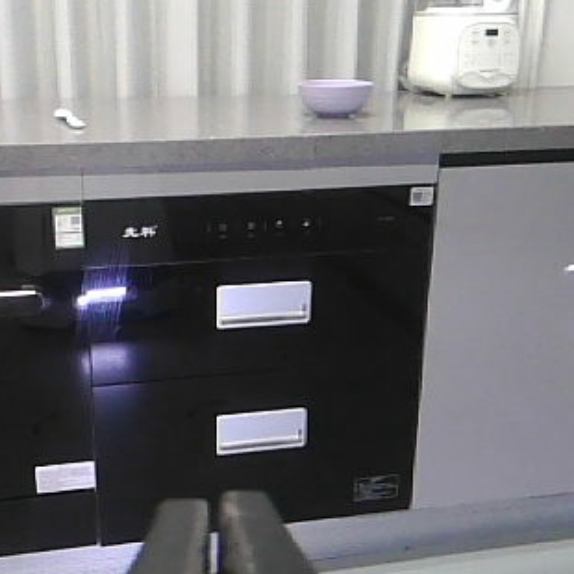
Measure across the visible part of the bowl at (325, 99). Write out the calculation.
Actual size ≈ 11.8 cm
Endpoints: (300, 99), (369, 99)
Apparent size = 369 - 300 = 69 px
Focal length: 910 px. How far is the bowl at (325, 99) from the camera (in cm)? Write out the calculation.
Depth = focal length * actual size / apparent size = 910 * 11.8 / 69 = 155.6 cm
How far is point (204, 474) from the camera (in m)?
1.60
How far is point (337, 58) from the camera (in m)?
2.03
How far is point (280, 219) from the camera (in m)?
1.47
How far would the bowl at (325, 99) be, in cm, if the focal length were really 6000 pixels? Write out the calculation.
Depth = focal length * actual size / apparent size = 6000 * 11.8 / 69 = 1026.1 cm
